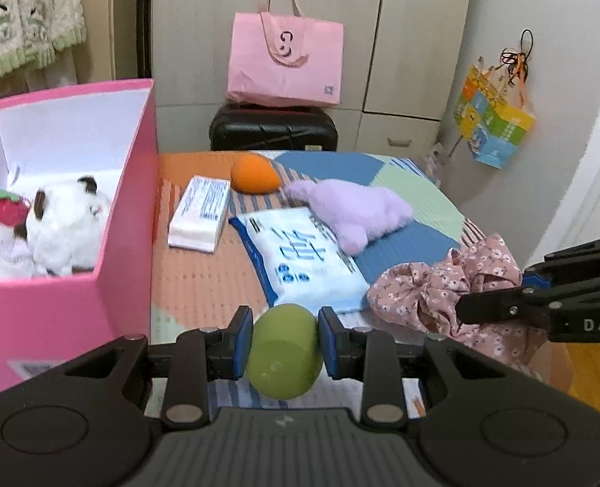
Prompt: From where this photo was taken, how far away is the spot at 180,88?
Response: 929 mm.

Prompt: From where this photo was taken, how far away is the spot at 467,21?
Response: 935 mm.

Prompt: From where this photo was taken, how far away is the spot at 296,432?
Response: 56 mm.

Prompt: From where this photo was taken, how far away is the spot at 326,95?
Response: 878 mm.

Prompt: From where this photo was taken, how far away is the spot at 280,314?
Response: 150 mm.

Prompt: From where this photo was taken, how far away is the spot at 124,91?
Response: 294 mm.

